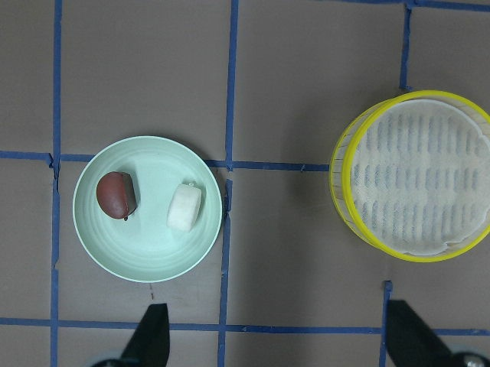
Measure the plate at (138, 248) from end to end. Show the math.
True size ≈ 20.1 cm
Edges: (73, 209), (221, 209)
Size in pixels = 221 - 73 = 148 px
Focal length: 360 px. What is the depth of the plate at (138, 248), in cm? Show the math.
Depth = focal length * true size / size in pixels = 360 * 20.1 / 148 = 48.9 cm
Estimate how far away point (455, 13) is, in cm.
48.8
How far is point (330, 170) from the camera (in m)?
0.50
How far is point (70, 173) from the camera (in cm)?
50.4
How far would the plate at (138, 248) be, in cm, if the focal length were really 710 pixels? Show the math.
Depth = focal length * true size / size in pixels = 710 * 20.1 / 148 = 96.4 cm
